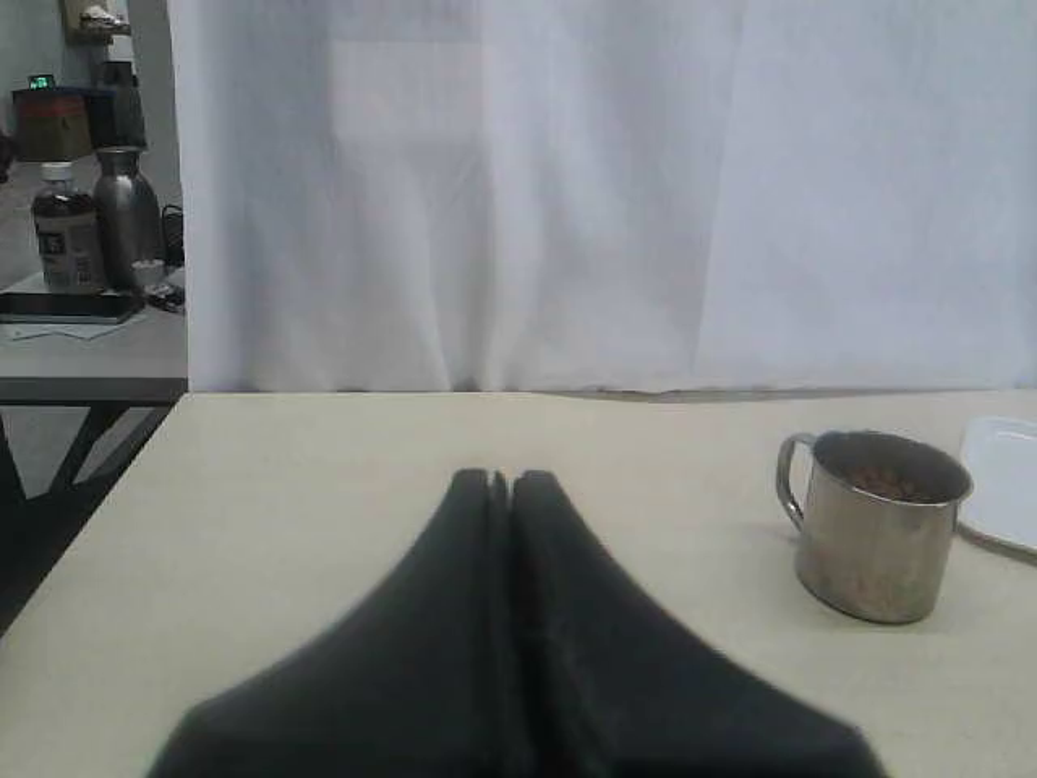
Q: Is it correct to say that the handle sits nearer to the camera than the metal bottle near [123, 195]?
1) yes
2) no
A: 1
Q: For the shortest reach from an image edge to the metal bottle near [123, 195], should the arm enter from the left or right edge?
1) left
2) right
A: 1
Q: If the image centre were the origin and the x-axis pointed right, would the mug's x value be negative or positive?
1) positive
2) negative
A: 1
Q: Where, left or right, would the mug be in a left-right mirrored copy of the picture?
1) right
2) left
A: 2
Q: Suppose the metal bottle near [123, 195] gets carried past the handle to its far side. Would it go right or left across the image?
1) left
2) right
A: 2
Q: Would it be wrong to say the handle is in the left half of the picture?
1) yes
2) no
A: 1
